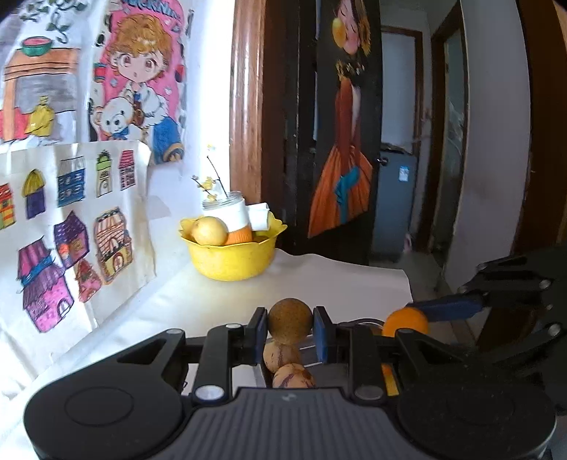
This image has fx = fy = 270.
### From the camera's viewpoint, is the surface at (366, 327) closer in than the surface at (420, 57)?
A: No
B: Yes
B: Yes

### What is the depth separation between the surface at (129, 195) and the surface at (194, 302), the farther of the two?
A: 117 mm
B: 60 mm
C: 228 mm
B: 60 mm

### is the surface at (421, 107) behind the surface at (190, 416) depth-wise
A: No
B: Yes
B: Yes

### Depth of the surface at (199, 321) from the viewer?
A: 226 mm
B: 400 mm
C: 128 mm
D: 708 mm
B: 400 mm

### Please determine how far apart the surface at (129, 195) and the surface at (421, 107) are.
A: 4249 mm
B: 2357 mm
B: 2357 mm

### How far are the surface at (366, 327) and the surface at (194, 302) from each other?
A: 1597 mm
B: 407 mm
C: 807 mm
B: 407 mm

